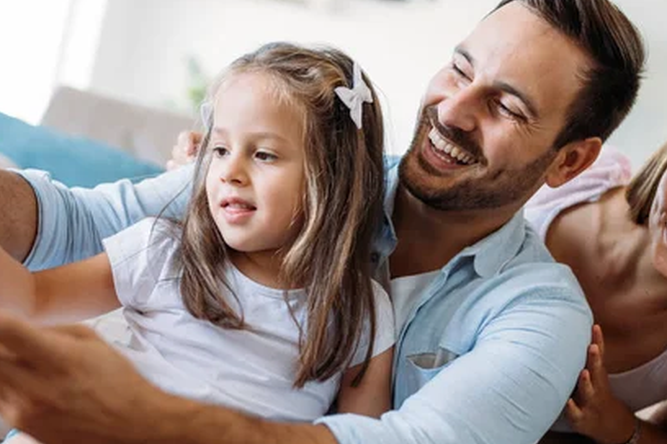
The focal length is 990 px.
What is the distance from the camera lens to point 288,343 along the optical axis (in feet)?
3.96

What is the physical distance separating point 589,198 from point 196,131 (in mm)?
723

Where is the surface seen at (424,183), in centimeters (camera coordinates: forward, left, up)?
(137, -13, 5)

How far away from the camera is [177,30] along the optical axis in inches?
262

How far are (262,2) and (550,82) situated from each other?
5412mm

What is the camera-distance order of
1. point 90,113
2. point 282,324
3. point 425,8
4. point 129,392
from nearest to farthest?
point 129,392 < point 282,324 < point 90,113 < point 425,8

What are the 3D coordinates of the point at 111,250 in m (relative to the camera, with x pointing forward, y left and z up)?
(1.23, 0.27, -0.04)

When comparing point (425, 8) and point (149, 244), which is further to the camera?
point (425, 8)

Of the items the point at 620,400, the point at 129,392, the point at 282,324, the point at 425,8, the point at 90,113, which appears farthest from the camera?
the point at 425,8

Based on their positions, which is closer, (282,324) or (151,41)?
(282,324)

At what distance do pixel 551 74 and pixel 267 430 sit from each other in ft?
2.55

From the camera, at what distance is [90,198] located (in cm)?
143

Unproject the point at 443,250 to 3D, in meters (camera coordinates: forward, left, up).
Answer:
(1.42, -0.16, -0.04)

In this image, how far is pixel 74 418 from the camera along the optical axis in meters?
0.66

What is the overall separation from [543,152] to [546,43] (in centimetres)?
16

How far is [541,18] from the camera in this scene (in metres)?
1.36

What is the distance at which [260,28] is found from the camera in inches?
260

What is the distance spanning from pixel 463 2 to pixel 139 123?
386cm

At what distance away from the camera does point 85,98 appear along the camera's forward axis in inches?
111

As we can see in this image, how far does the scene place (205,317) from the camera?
120 cm

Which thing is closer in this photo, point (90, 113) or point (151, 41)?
point (90, 113)

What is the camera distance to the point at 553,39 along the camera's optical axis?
4.44 feet

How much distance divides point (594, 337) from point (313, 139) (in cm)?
49
